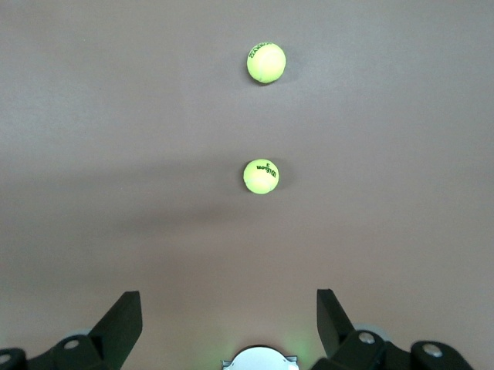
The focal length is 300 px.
What's the planar correction from the current tool axis to the tennis ball at (266, 61)? Answer in a sentence.
Answer:
To center the tennis ball at (266, 61) on the tool axis, the gripper moves 4.5 cm right and 23.1 cm up.
Approach-axis distance from fingertips to the tennis ball at (266, 61), please. Answer in a sentence.
Answer:
The fingertips would draw level with the tennis ball at (266, 61) after a forward move of 37.0 cm.
